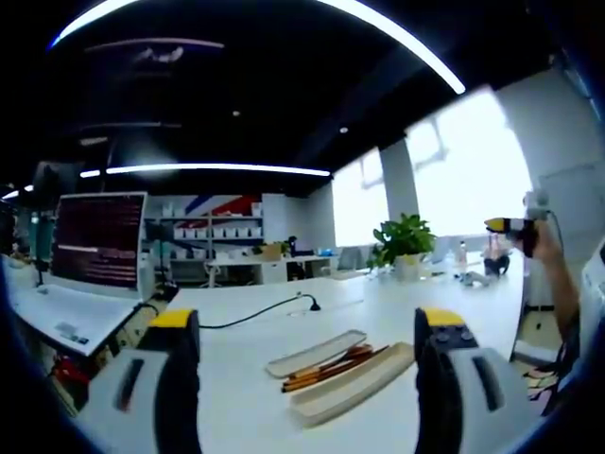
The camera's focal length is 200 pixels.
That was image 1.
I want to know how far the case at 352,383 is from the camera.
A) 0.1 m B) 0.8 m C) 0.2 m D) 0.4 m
C) 0.2 m

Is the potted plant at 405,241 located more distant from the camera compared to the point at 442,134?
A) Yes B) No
B) No

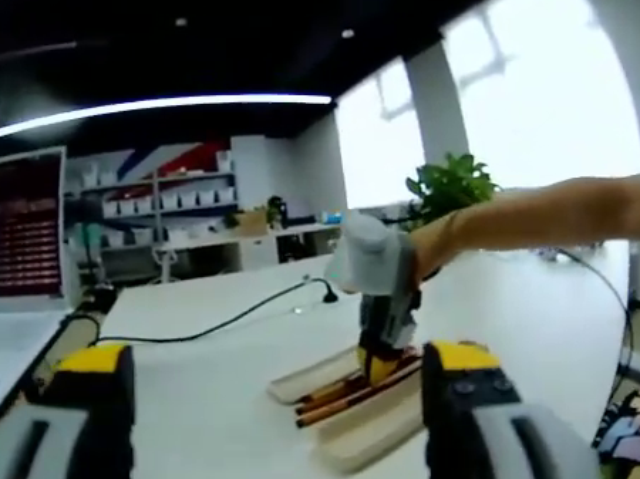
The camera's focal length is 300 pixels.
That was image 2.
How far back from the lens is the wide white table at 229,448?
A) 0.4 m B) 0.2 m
B) 0.2 m

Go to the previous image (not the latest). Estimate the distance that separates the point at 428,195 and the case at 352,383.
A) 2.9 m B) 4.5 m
A) 2.9 m

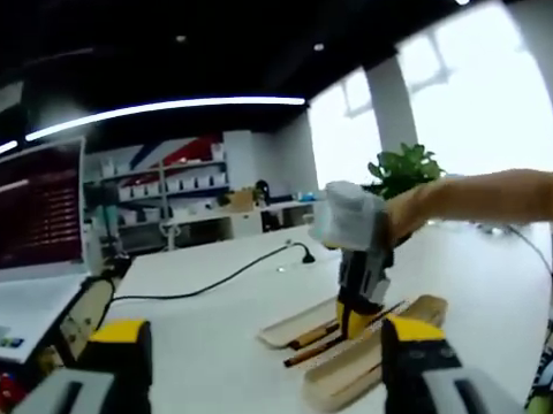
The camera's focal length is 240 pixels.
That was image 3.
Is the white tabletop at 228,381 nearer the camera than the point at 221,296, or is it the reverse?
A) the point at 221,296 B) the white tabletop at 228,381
B) the white tabletop at 228,381

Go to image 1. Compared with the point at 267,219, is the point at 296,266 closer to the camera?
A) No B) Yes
B) Yes

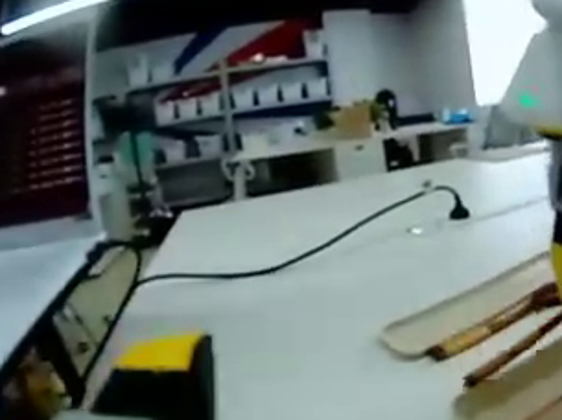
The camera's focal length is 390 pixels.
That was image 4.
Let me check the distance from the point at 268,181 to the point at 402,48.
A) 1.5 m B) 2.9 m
B) 2.9 m

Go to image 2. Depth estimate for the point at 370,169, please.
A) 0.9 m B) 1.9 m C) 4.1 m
C) 4.1 m

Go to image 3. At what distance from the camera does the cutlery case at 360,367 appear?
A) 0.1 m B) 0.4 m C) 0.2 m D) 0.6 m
C) 0.2 m

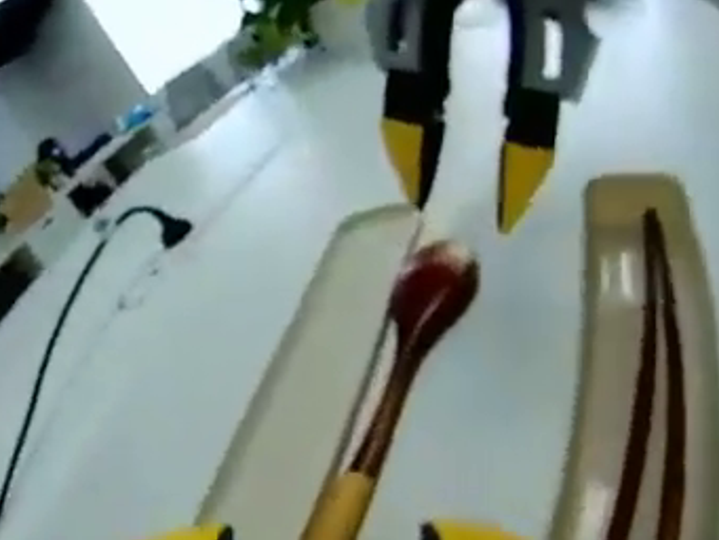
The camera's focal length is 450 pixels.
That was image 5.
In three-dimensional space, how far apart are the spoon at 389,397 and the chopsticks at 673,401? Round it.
0.1 m

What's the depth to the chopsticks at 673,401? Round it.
0.1 m

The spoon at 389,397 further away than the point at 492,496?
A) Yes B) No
A) Yes

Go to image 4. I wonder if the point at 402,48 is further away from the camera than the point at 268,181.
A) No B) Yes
B) Yes

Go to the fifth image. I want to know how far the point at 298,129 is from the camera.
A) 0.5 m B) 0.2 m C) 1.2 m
A) 0.5 m

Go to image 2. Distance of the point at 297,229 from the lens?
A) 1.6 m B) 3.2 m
B) 3.2 m

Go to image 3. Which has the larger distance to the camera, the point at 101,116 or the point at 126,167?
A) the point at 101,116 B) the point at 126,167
B) the point at 126,167

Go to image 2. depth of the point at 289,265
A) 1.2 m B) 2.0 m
A) 1.2 m

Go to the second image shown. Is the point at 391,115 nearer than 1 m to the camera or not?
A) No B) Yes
A) No

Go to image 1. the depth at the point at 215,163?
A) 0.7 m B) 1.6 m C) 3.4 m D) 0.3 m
C) 3.4 m

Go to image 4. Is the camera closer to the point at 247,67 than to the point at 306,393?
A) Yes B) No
B) No

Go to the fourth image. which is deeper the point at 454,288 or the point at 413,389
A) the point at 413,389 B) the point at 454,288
B) the point at 454,288

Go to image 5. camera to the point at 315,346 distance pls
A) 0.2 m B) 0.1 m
A) 0.2 m

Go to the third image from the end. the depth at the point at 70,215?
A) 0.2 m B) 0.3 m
B) 0.3 m

